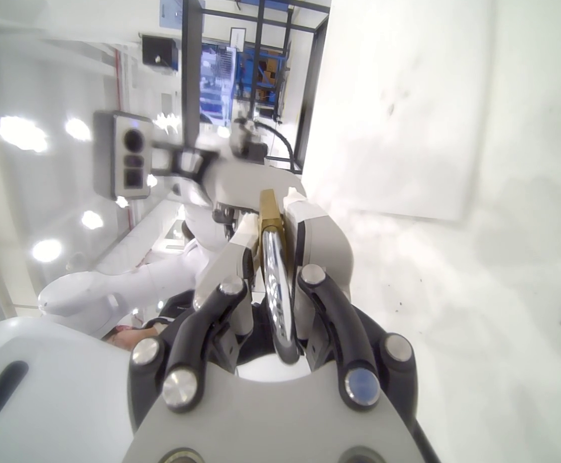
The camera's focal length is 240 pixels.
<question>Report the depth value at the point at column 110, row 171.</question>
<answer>about 0.188 m</answer>
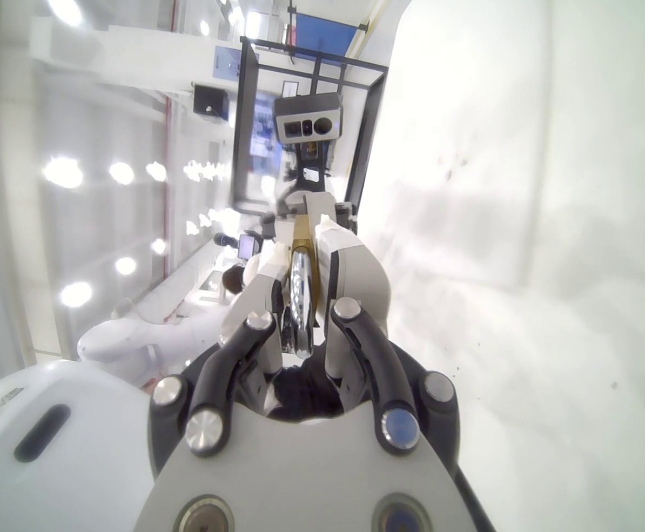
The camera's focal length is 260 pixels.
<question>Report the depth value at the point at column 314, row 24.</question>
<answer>about 2.818 m</answer>
